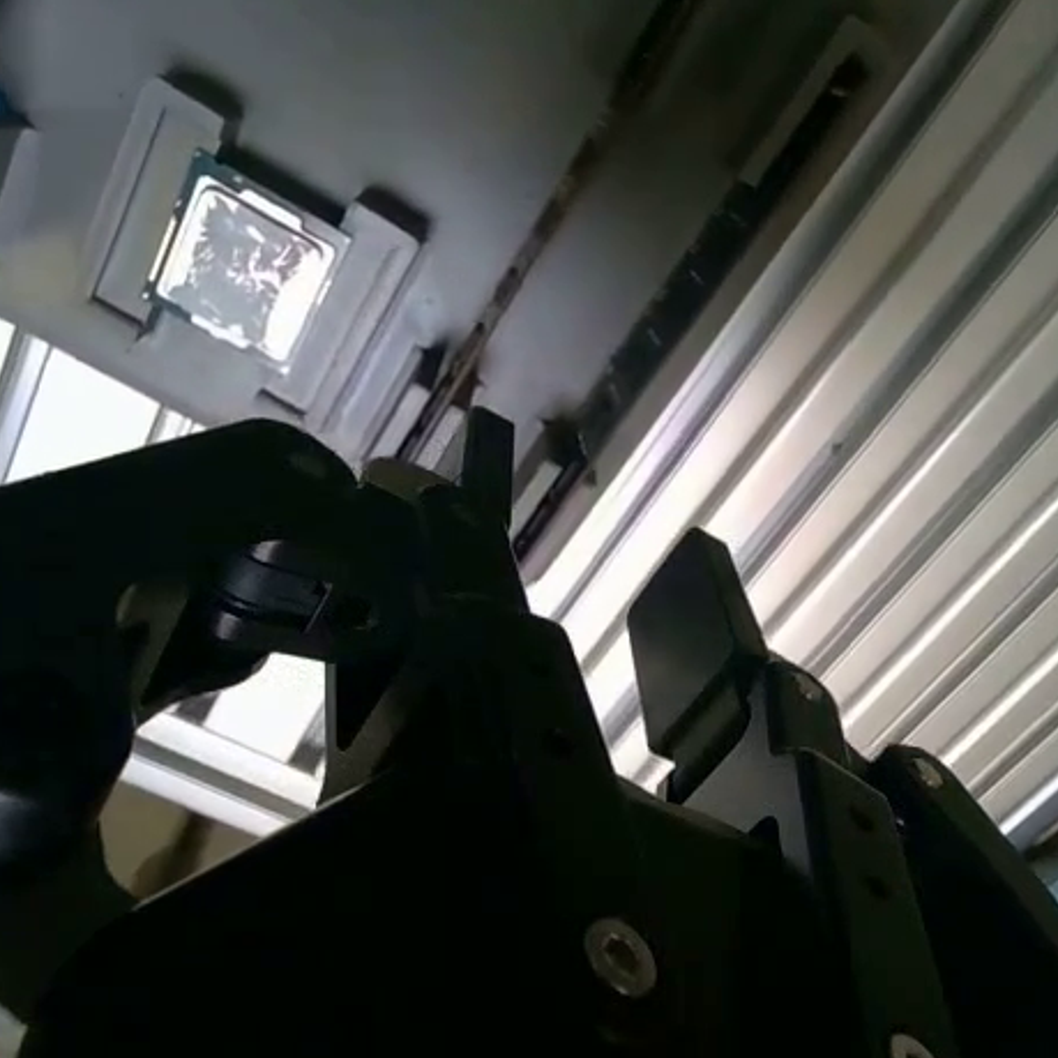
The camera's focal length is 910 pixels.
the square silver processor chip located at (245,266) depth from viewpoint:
20.5 centimetres.
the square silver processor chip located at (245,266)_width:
3.5 centimetres.
